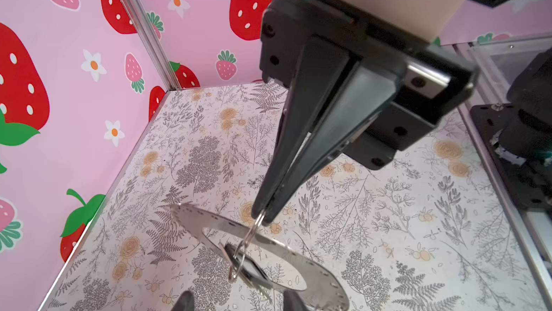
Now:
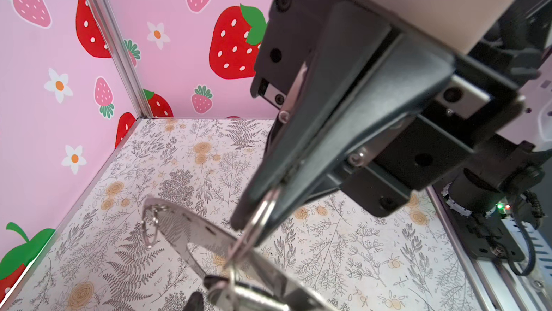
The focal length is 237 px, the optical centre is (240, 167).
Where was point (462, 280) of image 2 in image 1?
[505, 232]
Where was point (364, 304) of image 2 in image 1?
[390, 255]
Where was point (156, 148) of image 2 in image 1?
[185, 118]
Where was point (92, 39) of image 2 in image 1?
[118, 16]
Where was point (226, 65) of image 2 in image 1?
[247, 25]
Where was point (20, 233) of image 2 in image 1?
[78, 197]
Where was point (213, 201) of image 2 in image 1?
[239, 164]
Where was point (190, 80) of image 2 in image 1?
[213, 47]
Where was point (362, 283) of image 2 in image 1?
[388, 236]
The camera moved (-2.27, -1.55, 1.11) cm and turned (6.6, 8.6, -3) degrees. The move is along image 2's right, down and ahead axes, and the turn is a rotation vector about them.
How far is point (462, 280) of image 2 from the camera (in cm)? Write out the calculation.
Same point in image 1: (505, 232)
Lens distortion: small, but non-square pixels can throw off triangulation
Depth: about 34.7 cm
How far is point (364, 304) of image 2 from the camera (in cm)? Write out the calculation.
Same point in image 1: (390, 255)
Lens distortion: small, but non-square pixels can throw off triangulation
Depth: about 33.8 cm
